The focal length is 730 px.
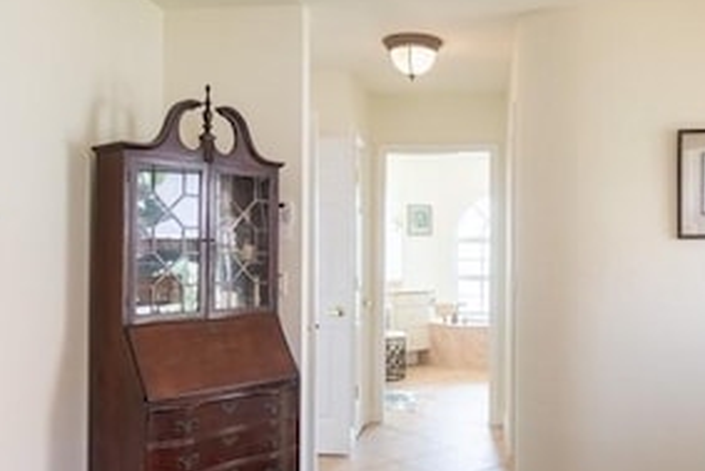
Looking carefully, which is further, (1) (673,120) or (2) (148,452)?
(1) (673,120)

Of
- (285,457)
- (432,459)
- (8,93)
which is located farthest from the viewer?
(432,459)

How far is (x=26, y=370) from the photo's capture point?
2.61 metres

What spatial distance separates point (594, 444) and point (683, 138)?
145 centimetres

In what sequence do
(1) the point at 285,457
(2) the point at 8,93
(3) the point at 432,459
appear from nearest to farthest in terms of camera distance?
1. (2) the point at 8,93
2. (1) the point at 285,457
3. (3) the point at 432,459

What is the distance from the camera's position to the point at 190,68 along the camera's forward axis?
11.8 feet

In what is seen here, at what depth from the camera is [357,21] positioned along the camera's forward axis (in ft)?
12.3

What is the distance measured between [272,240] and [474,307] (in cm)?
620

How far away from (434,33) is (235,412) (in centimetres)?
222

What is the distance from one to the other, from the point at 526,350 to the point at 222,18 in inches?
83.1

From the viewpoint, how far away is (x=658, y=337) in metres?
3.17

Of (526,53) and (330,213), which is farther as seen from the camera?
(330,213)

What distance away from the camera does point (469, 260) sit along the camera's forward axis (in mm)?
9299

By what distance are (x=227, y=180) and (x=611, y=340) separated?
1.85 metres

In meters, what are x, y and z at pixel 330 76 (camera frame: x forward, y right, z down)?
(4.78, -0.12, -0.99)

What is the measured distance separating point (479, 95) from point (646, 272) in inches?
96.0

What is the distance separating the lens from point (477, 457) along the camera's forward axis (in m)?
4.56

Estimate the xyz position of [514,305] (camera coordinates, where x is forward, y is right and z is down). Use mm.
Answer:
(3512, 811, 352)

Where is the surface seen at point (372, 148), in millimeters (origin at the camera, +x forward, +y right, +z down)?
(5444, 171, -618)

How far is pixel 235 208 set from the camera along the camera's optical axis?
3.21 meters

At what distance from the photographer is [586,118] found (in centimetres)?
332

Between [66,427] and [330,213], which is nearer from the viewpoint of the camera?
[66,427]

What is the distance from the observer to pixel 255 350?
3.07 meters
